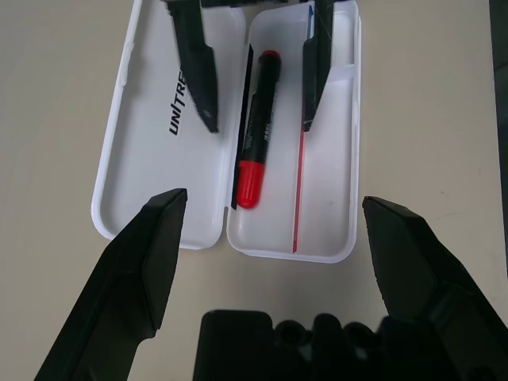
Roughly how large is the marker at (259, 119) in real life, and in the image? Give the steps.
Physical size ≈ 12.4 cm
Edge pixels: (244, 208), (272, 50)
Apparent size = √((272 - 244)² + (208 - 50)²) = 160 px
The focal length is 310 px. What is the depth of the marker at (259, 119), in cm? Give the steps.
Depth = focal length · physical size / apparent size = 310 · 12.4 / 160 = 24.0 cm
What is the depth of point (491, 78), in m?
0.193
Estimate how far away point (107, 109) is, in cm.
31.7
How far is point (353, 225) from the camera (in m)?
0.201
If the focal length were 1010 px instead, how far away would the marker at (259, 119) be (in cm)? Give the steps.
Depth = focal length · physical size / apparent size = 1010 · 12.4 / 160 = 78.3 cm
